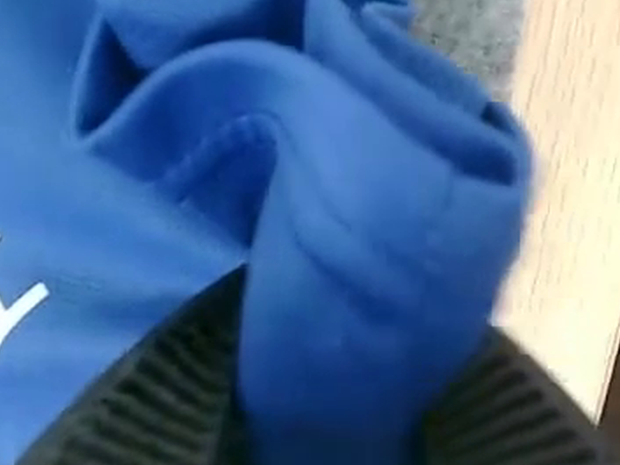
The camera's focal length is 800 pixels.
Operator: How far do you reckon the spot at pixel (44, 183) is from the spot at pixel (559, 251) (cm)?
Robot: 9.4 cm
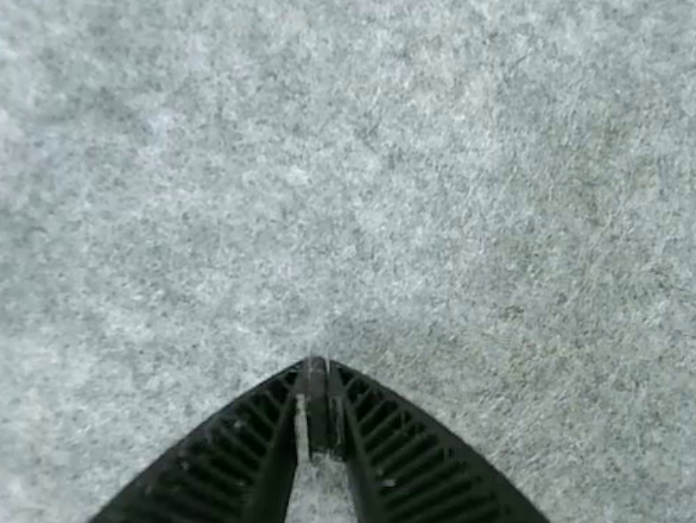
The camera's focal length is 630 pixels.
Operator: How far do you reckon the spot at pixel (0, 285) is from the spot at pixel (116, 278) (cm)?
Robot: 2.2 cm
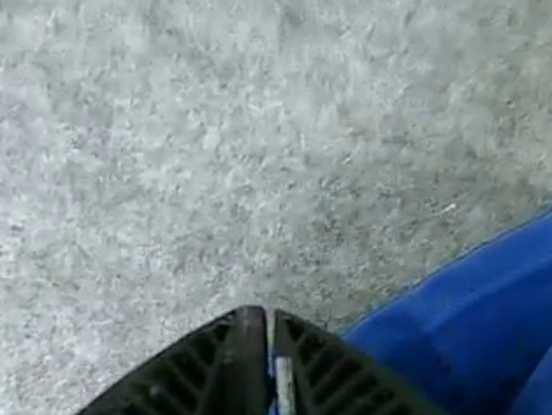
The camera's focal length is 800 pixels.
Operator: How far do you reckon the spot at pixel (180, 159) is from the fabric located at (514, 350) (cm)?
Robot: 10.1 cm
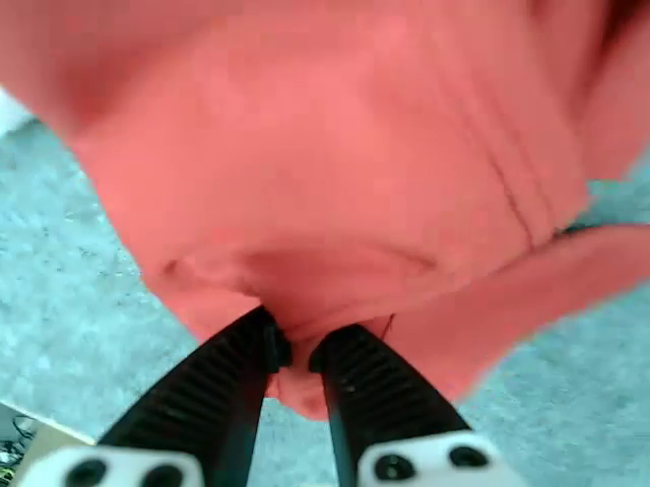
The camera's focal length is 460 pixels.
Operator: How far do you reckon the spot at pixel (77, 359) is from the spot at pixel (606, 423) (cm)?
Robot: 25.0 cm
